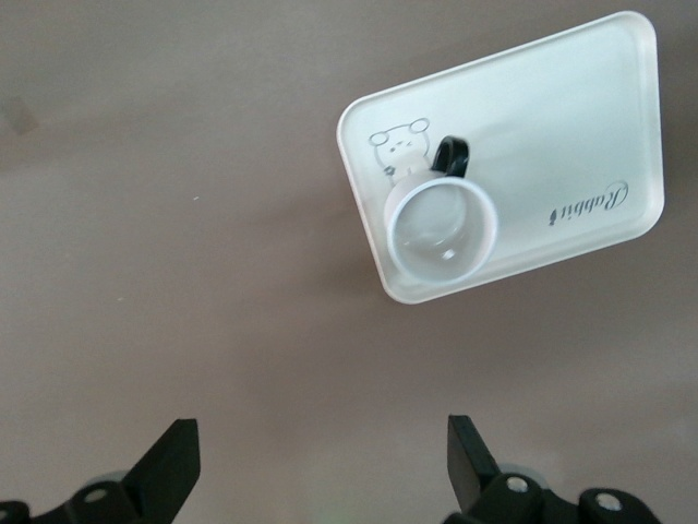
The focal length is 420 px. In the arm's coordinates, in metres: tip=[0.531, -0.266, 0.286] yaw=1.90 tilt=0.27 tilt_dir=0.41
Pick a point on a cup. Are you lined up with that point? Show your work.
Cup: pixel (440, 217)
Where the gripper would land: (335, 226)
Error right in the picture ≈ 0.109 m
Error up in the picture ≈ 0.007 m
Picture right, in the arm's axes = (cos(yaw), sin(yaw)) = (cos(1.90), sin(1.90)) = (-0.323, 0.946)
Picture up, in the arm's axes = (-sin(yaw), cos(yaw)) = (-0.946, -0.323)
Move = error right * picture right + error up * picture up = 0.109 * (-0.323, 0.946) + 0.007 * (-0.946, -0.323) = (-0.042, 0.101) m
New position = tip + move = (0.531, -0.266) + (-0.042, 0.101) = (0.489, -0.165) m
Distance to move = sqrt((-0.042)^2 + 0.101^2) = 0.109 m
Lined up (within 0.02 m)? 0.109 >= 0.02, so no
